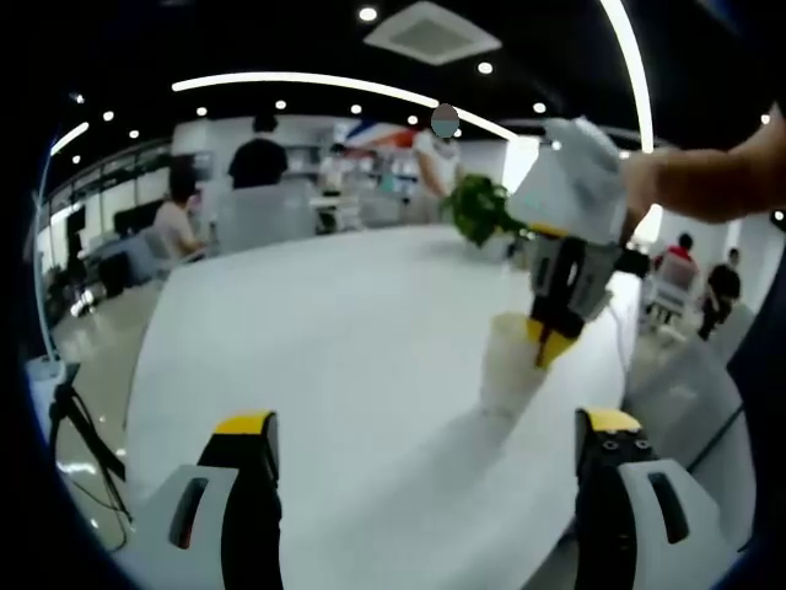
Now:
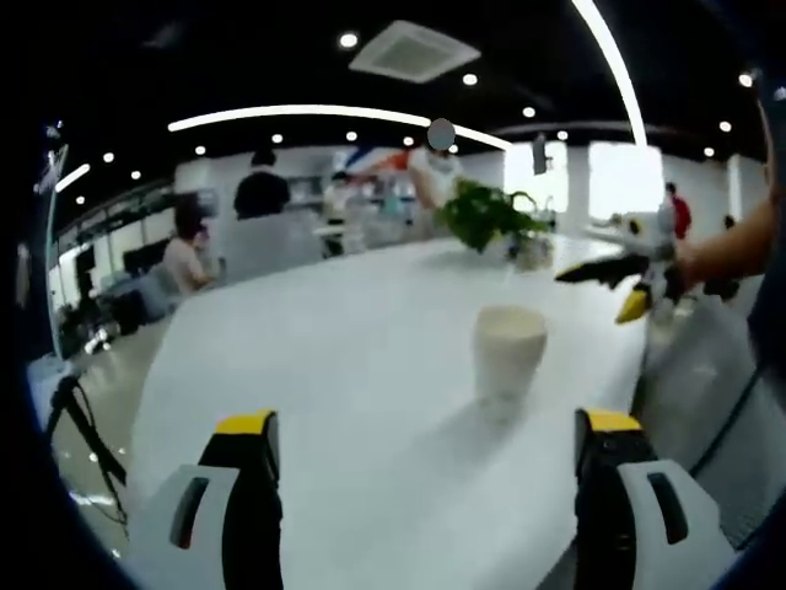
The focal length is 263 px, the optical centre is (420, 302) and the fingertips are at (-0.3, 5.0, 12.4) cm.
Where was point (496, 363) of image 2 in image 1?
[498, 371]
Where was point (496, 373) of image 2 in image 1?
[498, 381]
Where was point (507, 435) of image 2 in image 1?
[506, 447]
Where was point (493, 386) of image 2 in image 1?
[493, 395]
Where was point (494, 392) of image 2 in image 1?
[494, 402]
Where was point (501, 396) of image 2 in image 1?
[501, 407]
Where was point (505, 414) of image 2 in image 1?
[503, 424]
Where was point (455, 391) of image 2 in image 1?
[455, 395]
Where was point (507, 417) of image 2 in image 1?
[506, 428]
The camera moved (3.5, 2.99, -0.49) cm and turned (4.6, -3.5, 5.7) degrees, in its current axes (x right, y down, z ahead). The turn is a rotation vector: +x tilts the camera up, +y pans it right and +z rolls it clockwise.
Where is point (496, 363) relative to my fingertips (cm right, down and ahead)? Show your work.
Match in image 1: (498, 371)
Lens distortion: too large to triangulate
Estimated depth ~ 22.5 cm
Right of the camera ~ 6.9 cm
Down from the camera ~ 5.5 cm
From the fingertips = (right, down, depth) - fingertips = (6.9, 5.5, 22.5) - (-0.3, 5.0, 12.4) = (7.2, 0.5, 10.1) cm
Between the fingers? no
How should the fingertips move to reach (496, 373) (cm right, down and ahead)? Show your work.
Match in image 1: (498, 381)
Lens distortion: too large to triangulate
Estimated depth ~ 23.0 cm
Right of the camera ~ 7.1 cm
Down from the camera ~ 6.5 cm
From the fingertips = (right, down, depth) - fingertips = (7.1, 6.5, 23.0) - (-0.3, 5.0, 12.4) = (7.4, 1.5, 10.6) cm
Between the fingers? no
